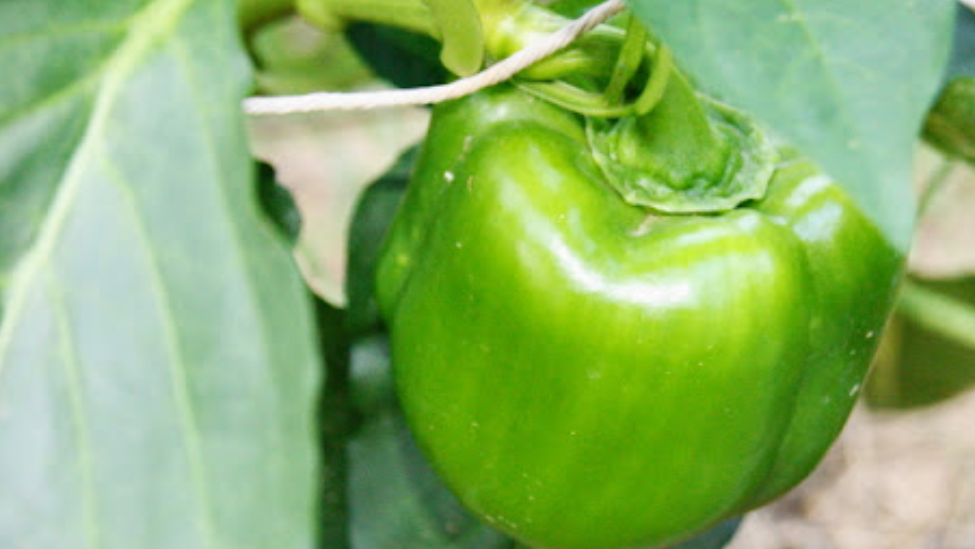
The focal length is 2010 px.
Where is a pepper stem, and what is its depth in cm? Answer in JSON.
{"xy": [684, 152], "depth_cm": 30.3}
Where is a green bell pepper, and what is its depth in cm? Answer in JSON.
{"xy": [619, 331], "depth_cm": 28.3}
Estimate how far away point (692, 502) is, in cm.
29.8
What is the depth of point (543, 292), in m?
0.285
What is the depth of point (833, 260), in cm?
29.9
